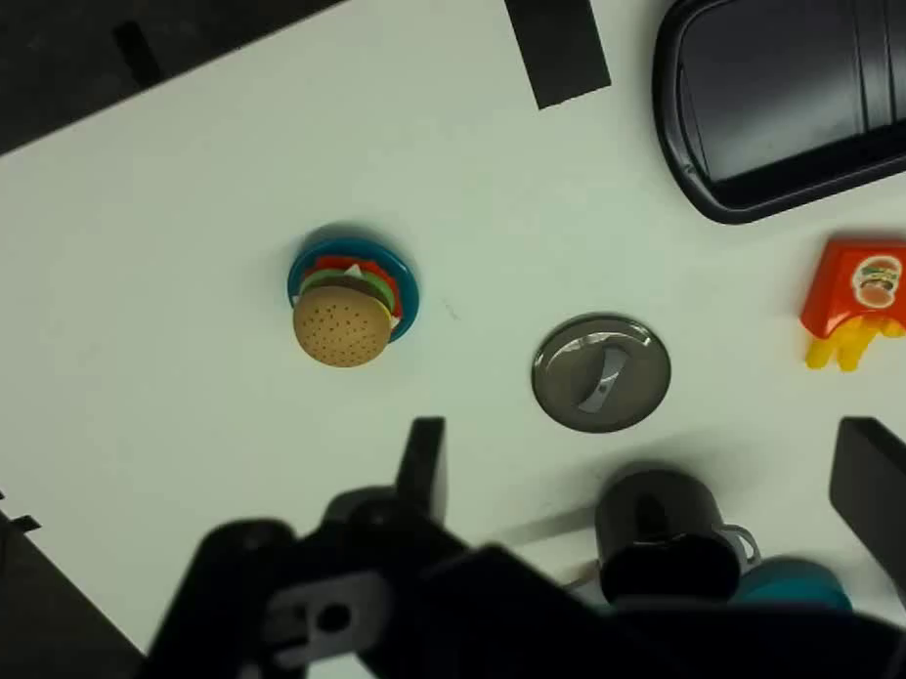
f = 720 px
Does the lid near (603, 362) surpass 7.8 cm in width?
yes
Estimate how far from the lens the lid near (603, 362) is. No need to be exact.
58 cm
